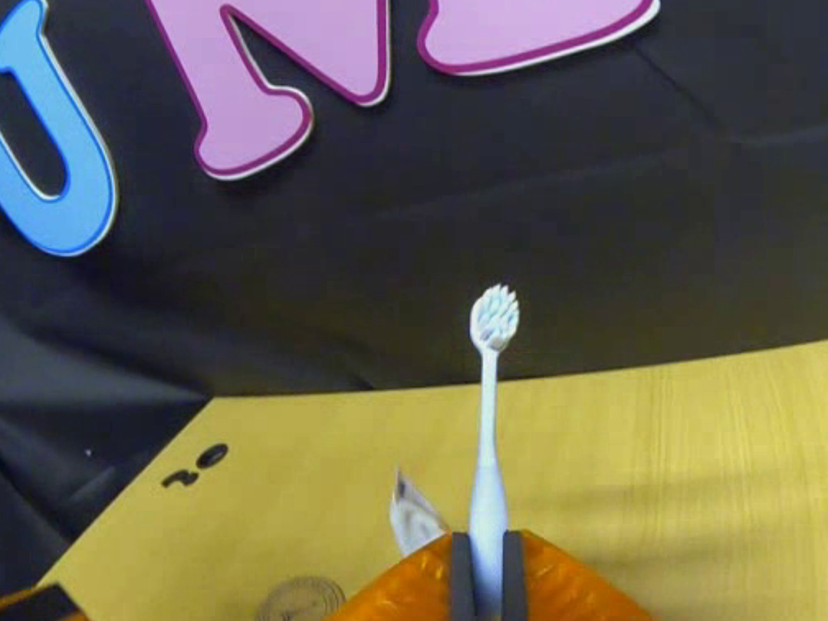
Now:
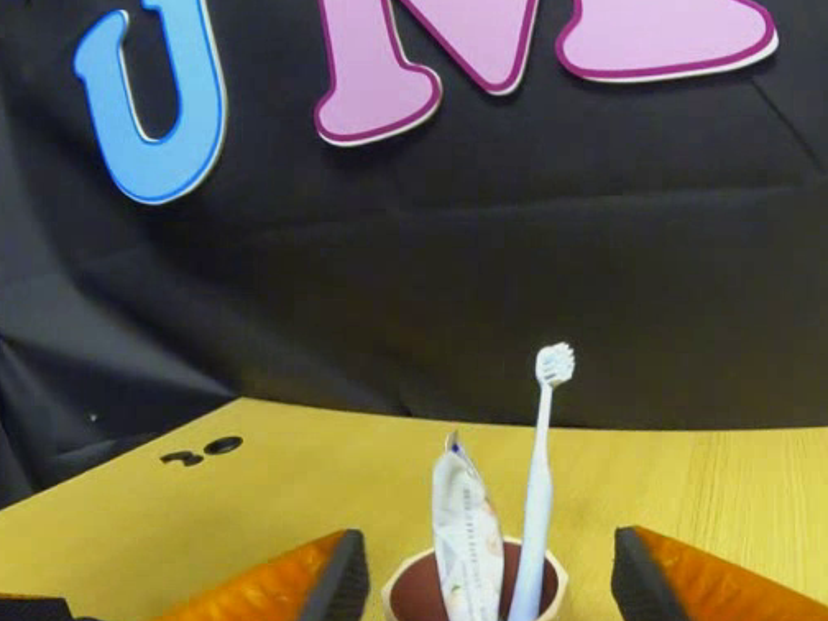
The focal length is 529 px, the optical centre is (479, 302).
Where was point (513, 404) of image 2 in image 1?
[463, 368]
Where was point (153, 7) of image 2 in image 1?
[6, 69]
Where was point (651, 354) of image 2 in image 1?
[585, 308]
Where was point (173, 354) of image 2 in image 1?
[137, 373]
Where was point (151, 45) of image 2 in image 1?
[17, 106]
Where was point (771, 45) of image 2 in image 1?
[652, 8]
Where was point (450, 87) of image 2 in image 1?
[320, 105]
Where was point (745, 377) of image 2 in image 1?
[674, 323]
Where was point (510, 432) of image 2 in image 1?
[467, 393]
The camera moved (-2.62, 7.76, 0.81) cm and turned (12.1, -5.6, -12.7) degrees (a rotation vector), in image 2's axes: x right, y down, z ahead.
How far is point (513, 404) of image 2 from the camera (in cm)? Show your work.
Match in image 1: (463, 368)
Lens distortion: too large to triangulate
Depth ≈ 50.6 cm
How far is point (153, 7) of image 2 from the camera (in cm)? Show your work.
Match in image 1: (6, 69)
Lens distortion: too large to triangulate
Depth ≈ 41.2 cm
